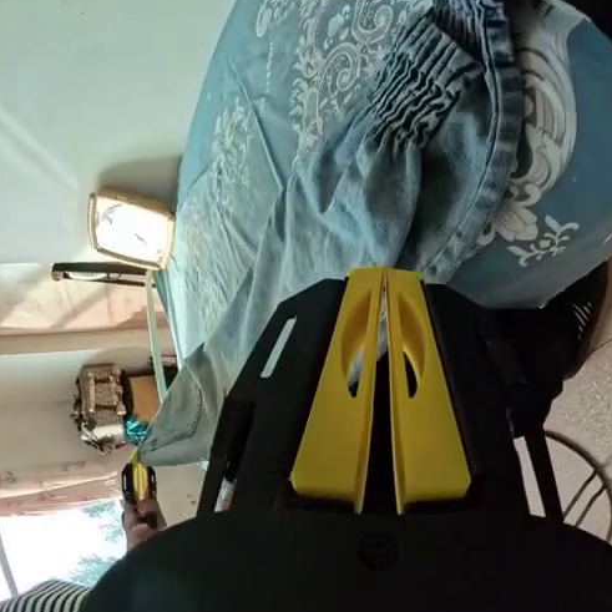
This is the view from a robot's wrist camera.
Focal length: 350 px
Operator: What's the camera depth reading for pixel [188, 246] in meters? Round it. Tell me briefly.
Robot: 1.12 m.
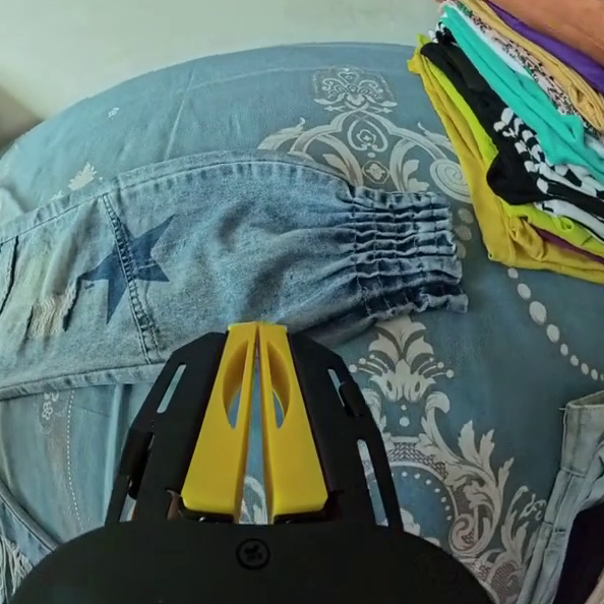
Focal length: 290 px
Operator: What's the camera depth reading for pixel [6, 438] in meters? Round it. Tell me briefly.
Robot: 0.18 m.
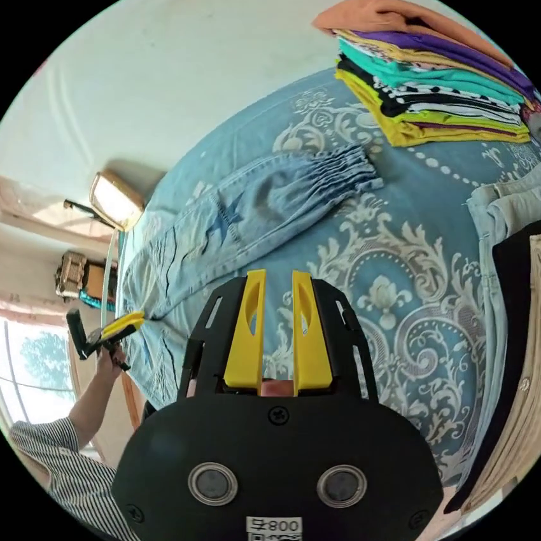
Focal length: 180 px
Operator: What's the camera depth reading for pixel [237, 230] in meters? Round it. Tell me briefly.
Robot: 0.34 m.
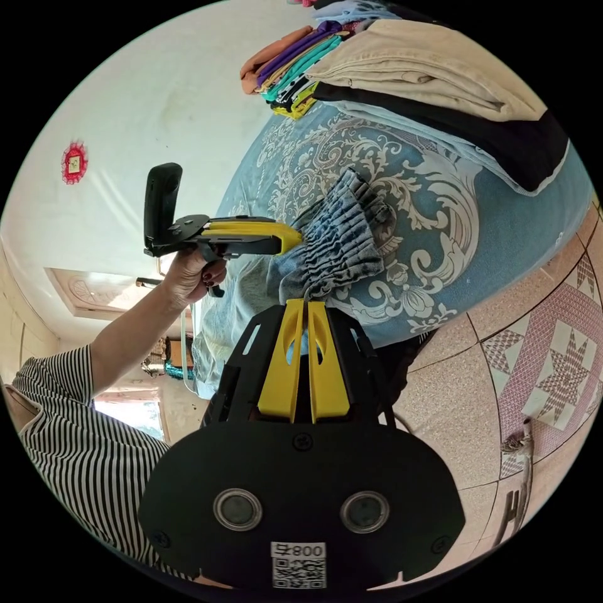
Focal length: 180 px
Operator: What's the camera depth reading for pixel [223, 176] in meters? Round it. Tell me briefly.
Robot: 0.75 m.
